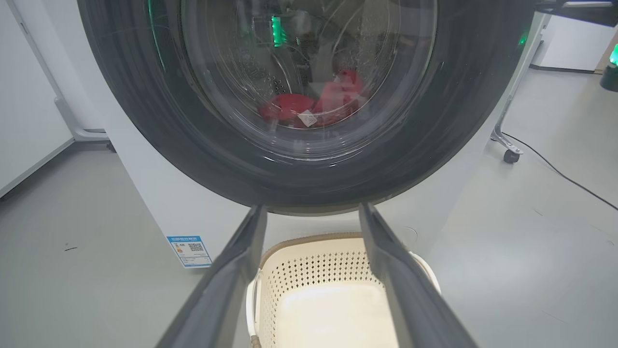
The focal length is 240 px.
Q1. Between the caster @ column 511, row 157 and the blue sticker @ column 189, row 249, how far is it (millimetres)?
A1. 1124 millimeters.

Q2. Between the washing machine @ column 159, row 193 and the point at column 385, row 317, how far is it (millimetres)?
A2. 451 millimeters.

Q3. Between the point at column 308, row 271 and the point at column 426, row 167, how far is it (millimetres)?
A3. 286 millimeters.

